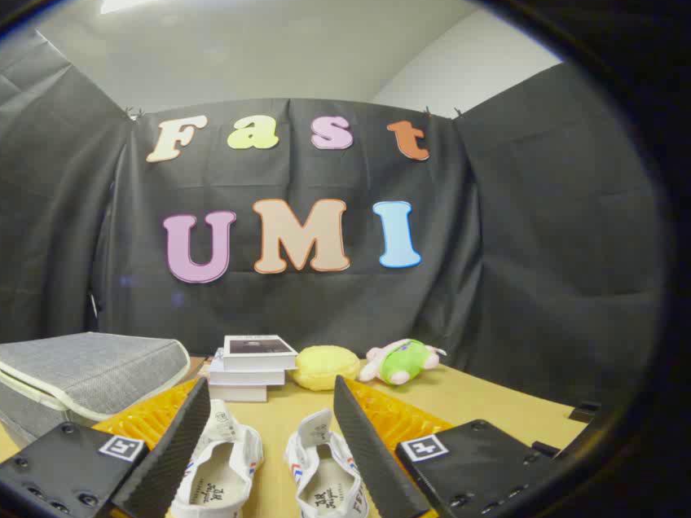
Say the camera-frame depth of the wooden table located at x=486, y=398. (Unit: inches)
17.3
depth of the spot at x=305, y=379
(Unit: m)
0.532
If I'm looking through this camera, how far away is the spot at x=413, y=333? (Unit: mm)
1016
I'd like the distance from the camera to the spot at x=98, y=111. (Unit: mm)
623
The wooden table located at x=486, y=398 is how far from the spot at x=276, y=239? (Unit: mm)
896
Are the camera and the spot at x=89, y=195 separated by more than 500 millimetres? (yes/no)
yes
